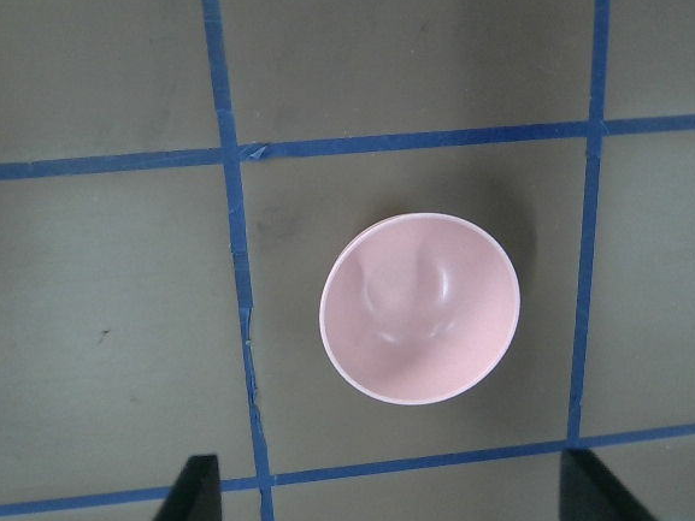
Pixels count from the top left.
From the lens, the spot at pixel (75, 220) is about 0.342 meters away.
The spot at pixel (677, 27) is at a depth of 0.350 meters.
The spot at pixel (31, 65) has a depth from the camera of 0.316 meters.
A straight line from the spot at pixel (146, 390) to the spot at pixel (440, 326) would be 0.204 meters long.
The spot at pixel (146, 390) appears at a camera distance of 0.379 meters.
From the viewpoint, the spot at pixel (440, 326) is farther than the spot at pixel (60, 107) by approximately 0.054 meters.
